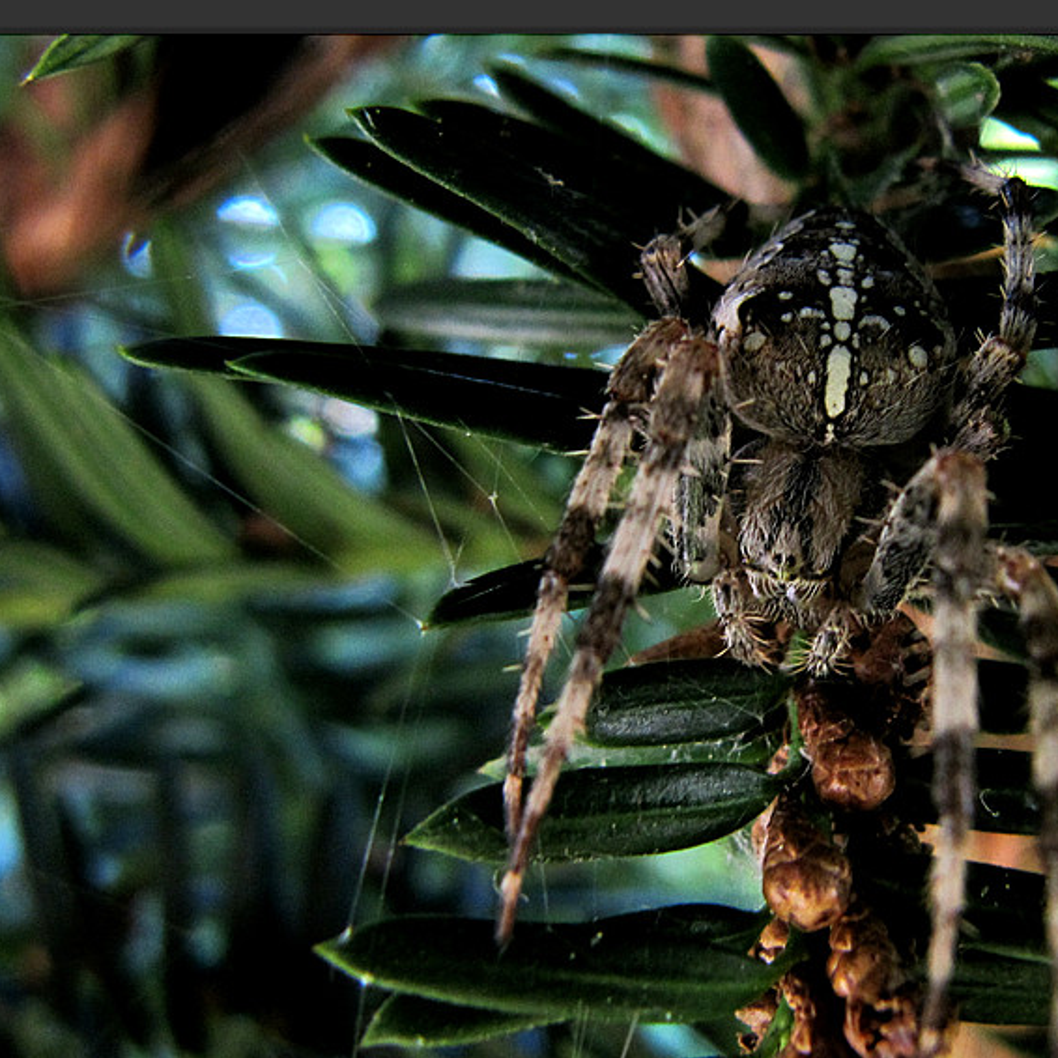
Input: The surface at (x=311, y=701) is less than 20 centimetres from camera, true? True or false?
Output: true
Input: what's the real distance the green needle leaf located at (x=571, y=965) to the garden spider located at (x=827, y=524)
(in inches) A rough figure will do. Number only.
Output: 1
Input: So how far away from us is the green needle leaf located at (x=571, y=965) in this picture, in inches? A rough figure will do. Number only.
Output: 2
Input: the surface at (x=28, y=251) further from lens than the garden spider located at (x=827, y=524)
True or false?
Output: true
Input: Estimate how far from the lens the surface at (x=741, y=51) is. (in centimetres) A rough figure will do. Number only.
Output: 6
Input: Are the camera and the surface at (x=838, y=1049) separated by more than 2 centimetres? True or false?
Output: true
